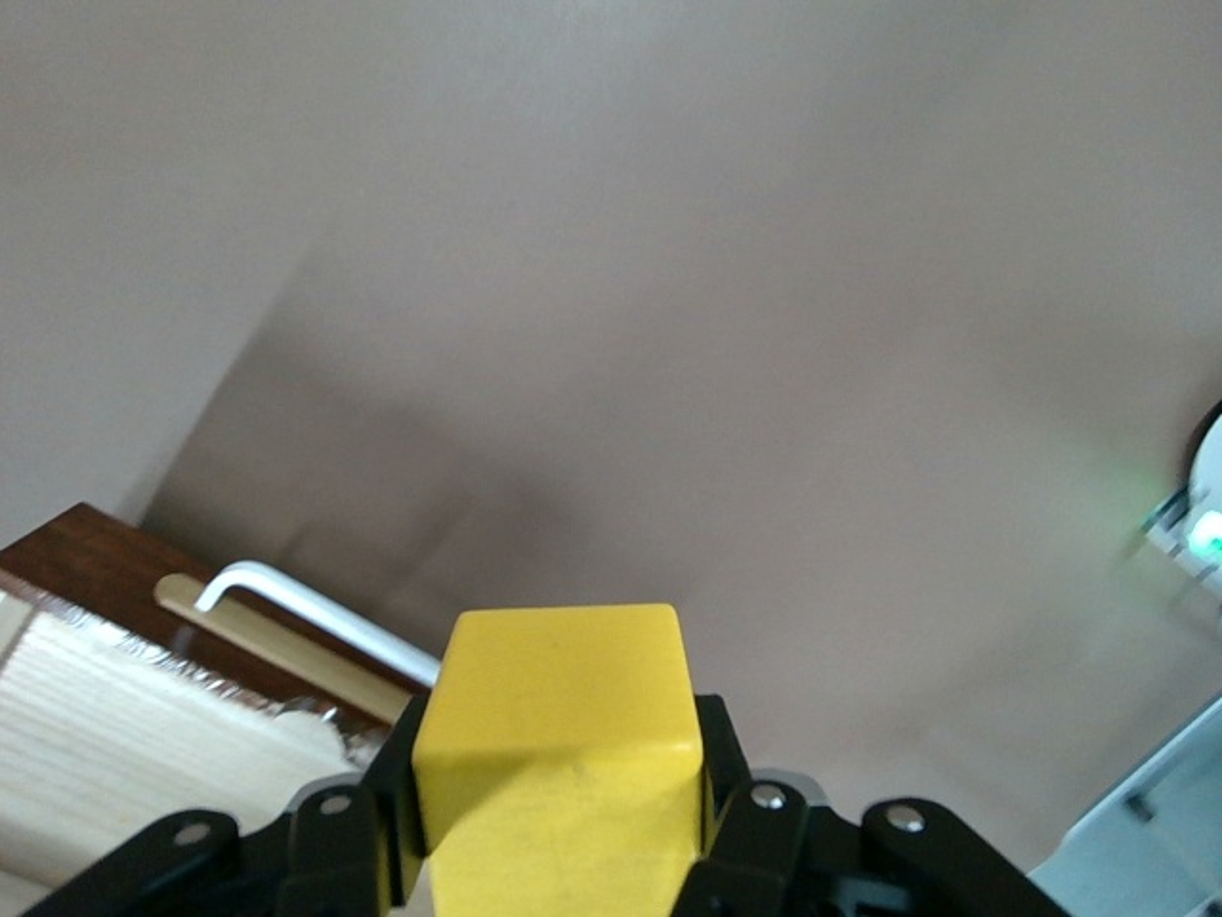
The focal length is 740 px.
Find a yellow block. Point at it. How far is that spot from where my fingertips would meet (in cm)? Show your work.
Where the fingertips would meet: pixel (567, 730), depth ≈ 16.4 cm
Yellow block: pixel (558, 755), depth ≈ 12.6 cm
Forward = object depth - fingertip depth = 12.6 - 16.4 = -3.8 cm
Right of the fingertips ≈ 0.1 cm
Down from the fingertips ≈ -1.0 cm
Total distance = √(forward² + right² + down²) = √((-3.8)² + 0.1² + (-1.0)²) = 3.9 cm
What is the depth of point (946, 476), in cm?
54.4
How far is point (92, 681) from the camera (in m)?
0.404
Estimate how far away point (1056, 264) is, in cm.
49.4
